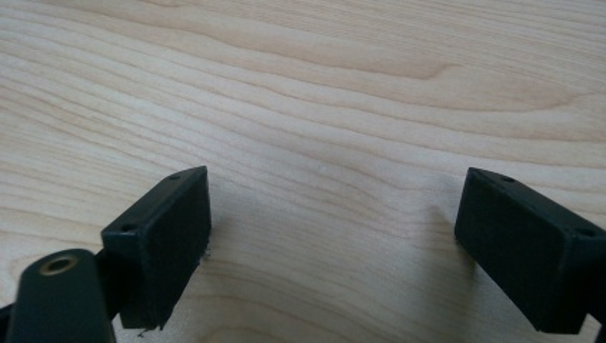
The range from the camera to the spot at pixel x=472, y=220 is 0.085 m.
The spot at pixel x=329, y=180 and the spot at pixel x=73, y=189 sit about 0.093 m from each other.
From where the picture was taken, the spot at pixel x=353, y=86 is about 0.131 m away.
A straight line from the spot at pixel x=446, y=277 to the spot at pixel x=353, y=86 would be 0.081 m long.
